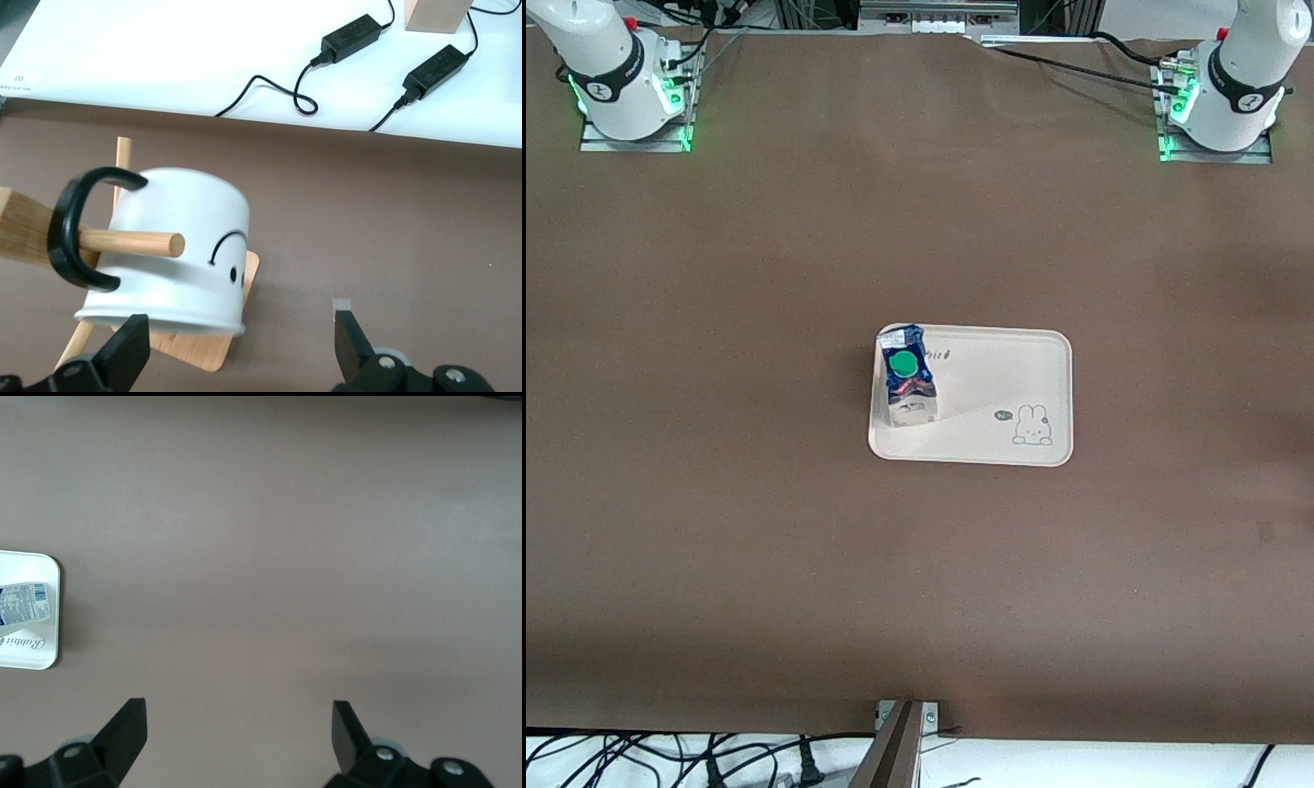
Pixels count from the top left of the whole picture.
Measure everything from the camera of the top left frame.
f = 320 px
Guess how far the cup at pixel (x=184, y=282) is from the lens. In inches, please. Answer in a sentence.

From the lens, the cup at pixel (x=184, y=282) is about 6.2 inches away.

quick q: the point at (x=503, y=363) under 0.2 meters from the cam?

No.

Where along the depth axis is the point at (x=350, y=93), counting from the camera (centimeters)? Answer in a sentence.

The point at (x=350, y=93) is at a depth of 55.6 centimeters.

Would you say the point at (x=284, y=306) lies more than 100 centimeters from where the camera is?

No.

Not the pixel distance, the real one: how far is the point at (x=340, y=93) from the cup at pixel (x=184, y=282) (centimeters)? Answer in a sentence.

distance from the point at (x=340, y=93) to the cup at pixel (x=184, y=282) is roughly 49.1 centimeters

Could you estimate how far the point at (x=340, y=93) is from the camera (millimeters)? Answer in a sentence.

In this image, the depth of the point at (x=340, y=93) is roughly 556 millimeters.

